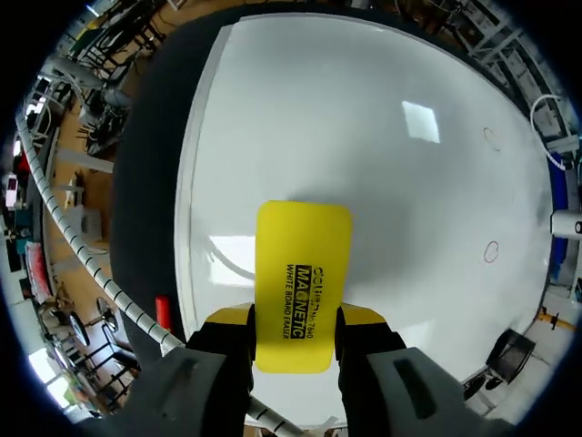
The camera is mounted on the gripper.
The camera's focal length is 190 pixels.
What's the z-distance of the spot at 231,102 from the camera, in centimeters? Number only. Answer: 14.6
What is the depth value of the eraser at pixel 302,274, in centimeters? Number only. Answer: 8.8
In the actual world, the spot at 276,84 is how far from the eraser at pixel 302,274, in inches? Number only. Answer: 6.5
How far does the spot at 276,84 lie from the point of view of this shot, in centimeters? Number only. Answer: 14.6
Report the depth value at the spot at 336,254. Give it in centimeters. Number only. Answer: 8.9
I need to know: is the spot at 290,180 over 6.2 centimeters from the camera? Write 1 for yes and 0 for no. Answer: 1
